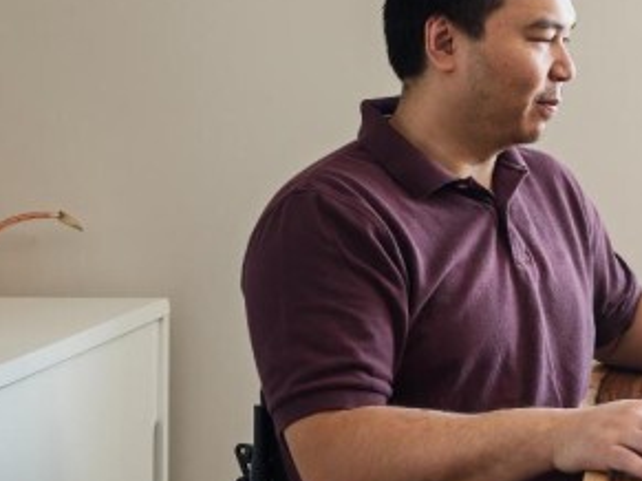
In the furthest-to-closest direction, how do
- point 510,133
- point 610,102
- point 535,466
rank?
point 610,102
point 510,133
point 535,466

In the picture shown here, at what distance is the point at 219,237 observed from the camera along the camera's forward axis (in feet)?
11.2

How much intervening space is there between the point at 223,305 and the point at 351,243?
4.45ft

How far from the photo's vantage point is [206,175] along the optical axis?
340 centimetres

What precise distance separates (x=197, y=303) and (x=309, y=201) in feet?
4.40

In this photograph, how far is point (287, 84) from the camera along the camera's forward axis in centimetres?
338

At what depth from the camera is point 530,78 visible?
90.5 inches

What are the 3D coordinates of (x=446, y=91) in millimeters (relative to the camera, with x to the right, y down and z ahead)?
(147, -174, 2315)

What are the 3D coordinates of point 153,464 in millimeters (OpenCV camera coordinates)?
(-281, 375, 3284)

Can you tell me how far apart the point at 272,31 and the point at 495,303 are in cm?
128

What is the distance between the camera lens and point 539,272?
2310 mm

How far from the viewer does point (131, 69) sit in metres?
3.40

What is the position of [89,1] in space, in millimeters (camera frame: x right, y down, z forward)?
(-398, -410, 3405)

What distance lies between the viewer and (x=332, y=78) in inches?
133

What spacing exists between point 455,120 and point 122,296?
1.23 metres

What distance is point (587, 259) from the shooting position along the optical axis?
2.47 m

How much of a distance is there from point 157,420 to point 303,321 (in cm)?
132

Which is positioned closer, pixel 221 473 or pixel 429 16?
pixel 429 16

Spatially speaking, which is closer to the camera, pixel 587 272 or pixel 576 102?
pixel 587 272

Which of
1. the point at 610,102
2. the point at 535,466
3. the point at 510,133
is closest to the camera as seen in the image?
the point at 535,466

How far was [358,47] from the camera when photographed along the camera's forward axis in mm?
3372

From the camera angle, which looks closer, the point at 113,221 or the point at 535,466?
the point at 535,466

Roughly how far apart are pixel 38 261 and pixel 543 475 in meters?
1.56
